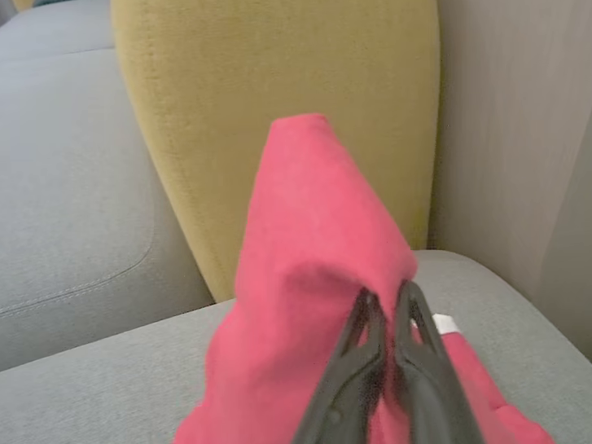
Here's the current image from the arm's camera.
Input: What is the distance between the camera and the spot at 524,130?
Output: 13.2 inches
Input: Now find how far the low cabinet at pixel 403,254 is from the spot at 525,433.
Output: Not visible
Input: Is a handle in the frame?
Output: No
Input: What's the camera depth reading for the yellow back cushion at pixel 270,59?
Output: 14.2 inches
